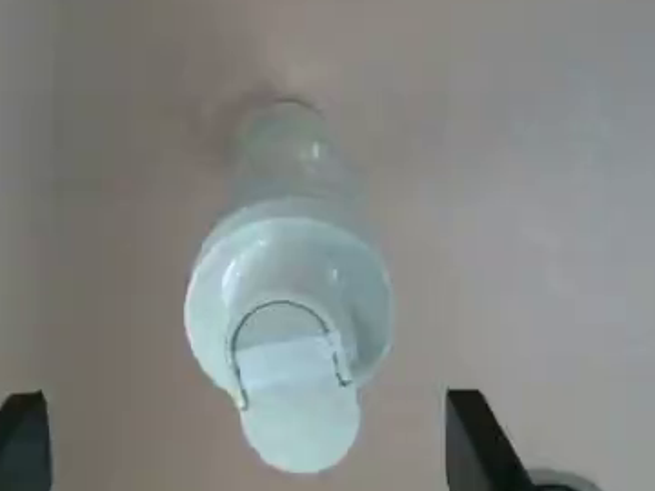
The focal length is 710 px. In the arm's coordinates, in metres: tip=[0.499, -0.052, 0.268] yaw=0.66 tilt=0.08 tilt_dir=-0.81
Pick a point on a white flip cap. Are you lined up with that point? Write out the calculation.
White flip cap: pixel (290, 335)
Where the gripper would land: (255, 370)
Error right in the image ~ 0.008 m
Error up in the image ~ 0.008 m
Image right, in the arm's axes = (cos(yaw), sin(yaw)) = (cos(0.66), sin(0.66)) = (0.790, 0.613)
Image up, in the arm's axes = (-sin(yaw), cos(yaw)) = (-0.613, 0.790)
Move = error right * image right + error up * image up = 0.008 * (0.790, 0.613) + 0.008 * (-0.613, 0.790) = (0.001, 0.011) m
Target = tip + move = (0.499, -0.052) + (0.001, 0.011) = (0.500, -0.041) m
Length of the move = sqrt(0.001**2 + 0.011**2) = 0.011 m
Lined up (within 0.02 m)? 0.011 < 0.02, so yes
